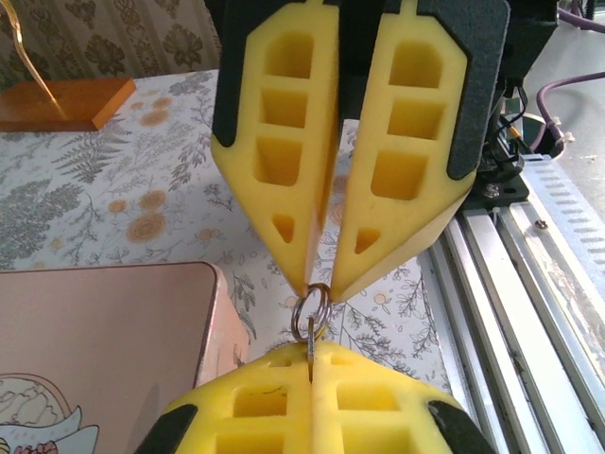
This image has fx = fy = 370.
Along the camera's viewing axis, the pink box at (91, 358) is 18.5 cm out.
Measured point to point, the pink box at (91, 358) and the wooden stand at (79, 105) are 47.5 cm apart.
